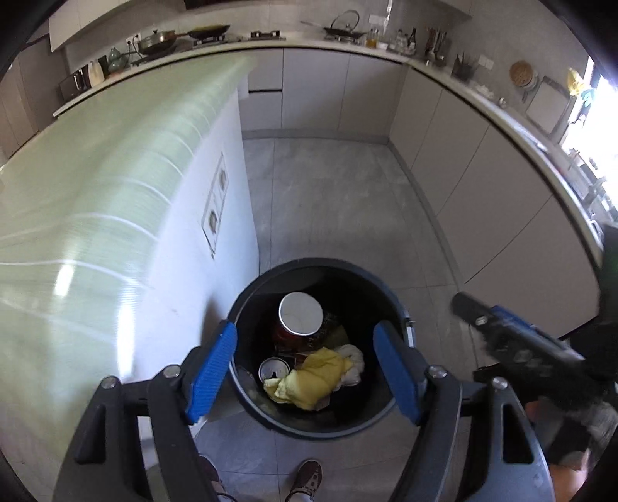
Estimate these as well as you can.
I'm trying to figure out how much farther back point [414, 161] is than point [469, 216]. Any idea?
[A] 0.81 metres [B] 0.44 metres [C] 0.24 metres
[B] 0.44 metres
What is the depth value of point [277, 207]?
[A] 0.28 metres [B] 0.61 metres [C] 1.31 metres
[C] 1.31 metres
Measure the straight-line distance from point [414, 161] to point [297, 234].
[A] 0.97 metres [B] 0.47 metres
[A] 0.97 metres
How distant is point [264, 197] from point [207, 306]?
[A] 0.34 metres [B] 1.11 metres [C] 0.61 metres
[B] 1.11 metres
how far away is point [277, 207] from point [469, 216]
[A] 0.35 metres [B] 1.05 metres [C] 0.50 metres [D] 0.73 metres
[B] 1.05 metres
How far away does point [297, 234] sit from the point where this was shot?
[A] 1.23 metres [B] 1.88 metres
[A] 1.23 metres
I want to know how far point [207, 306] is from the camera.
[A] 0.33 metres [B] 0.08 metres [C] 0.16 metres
[A] 0.33 metres
